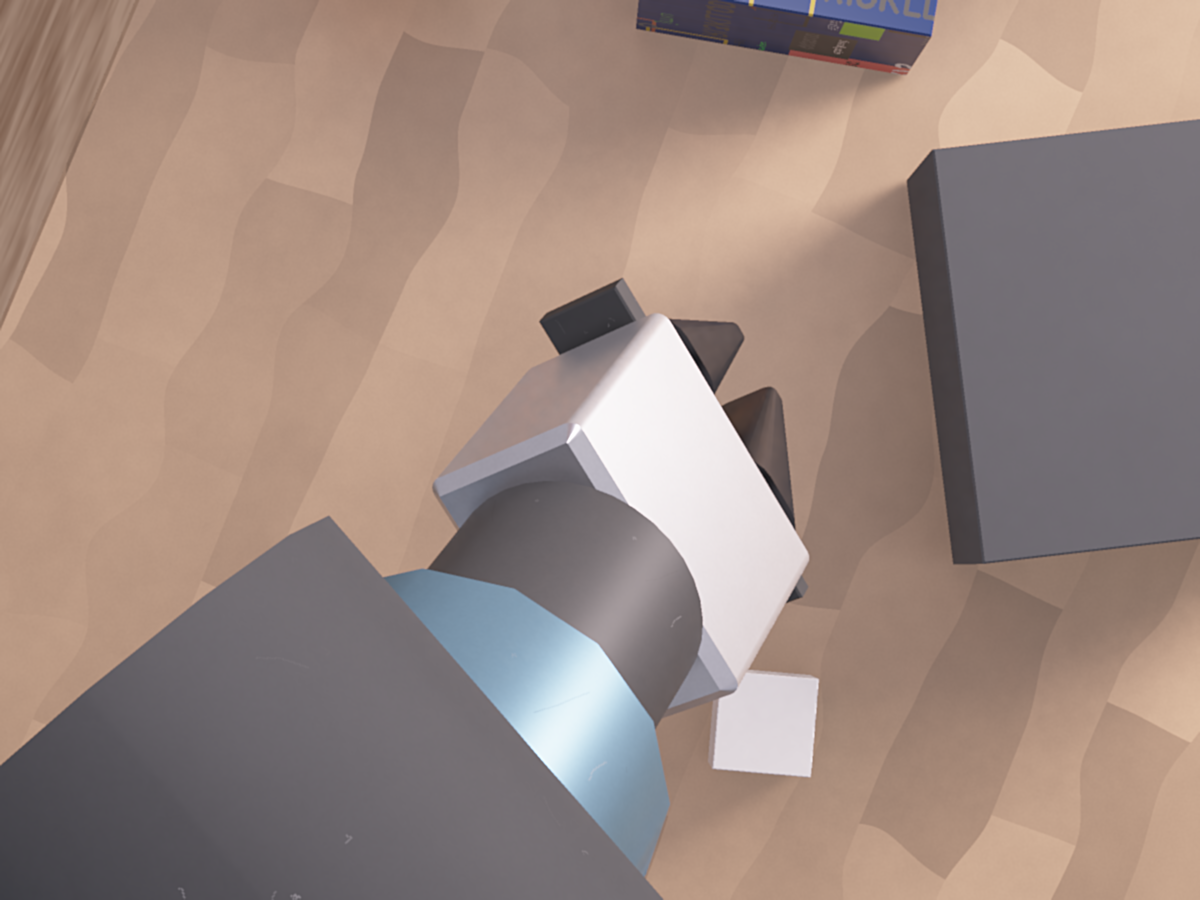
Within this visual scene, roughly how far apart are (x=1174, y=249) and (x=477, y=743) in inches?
21.83

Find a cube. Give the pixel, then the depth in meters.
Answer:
[765,725], 0.951 meters

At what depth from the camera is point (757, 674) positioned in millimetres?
952

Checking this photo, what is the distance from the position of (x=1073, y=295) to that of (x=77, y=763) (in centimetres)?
58.9

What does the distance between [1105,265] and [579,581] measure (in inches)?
17.98

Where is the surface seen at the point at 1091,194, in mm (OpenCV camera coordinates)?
(176, -92, 922)

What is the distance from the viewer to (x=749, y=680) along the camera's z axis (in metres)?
0.952

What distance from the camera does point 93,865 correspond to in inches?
15.62

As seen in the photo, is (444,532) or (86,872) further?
(444,532)

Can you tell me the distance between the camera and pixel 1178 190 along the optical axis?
3.025 ft

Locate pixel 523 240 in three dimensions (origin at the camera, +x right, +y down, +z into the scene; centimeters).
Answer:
(-3.0, -8.1, 99.5)

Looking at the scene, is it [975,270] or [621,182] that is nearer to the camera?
[975,270]

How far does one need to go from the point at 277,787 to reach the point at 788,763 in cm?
56.4

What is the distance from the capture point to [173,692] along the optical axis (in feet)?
1.320

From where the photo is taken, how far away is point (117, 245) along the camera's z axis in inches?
39.14

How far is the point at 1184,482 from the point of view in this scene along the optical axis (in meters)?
0.917

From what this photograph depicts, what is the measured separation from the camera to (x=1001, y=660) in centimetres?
98.9
